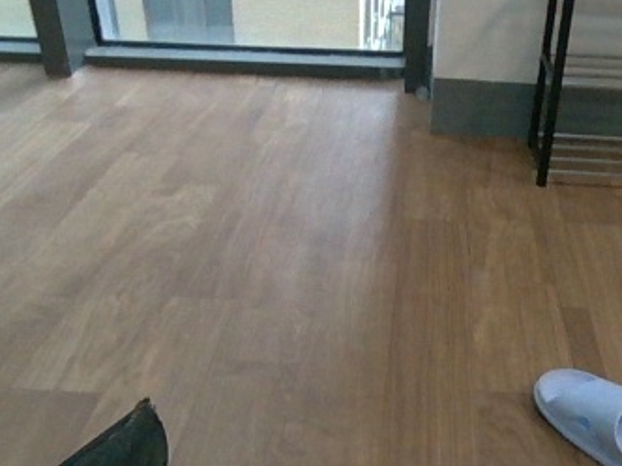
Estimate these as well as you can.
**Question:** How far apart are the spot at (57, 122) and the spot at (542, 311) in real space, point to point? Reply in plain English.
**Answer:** In the real scene, the spot at (57, 122) and the spot at (542, 311) are separated by 4 feet, point to point.

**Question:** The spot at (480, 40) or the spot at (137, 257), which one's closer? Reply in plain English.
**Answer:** Of the spot at (137, 257) and the spot at (480, 40), the one in front from the camera's view is the spot at (137, 257).

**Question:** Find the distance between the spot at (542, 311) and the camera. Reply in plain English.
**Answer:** The spot at (542, 311) has a depth from the camera of 3 feet.

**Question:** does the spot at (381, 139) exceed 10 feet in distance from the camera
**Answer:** nope

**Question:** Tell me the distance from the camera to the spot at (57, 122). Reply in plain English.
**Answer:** Relative to the camera, the spot at (57, 122) sits at a depth of 5 feet.

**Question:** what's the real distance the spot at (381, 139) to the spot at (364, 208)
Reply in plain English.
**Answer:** In the real scene, the spot at (381, 139) and the spot at (364, 208) are separated by 1 foot, point to point.

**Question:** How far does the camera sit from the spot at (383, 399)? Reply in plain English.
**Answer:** In this image, the depth of the spot at (383, 399) is roughly 3 feet.

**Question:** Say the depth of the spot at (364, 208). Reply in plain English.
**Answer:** The camera sees the spot at (364, 208) at a depth of 4 feet.

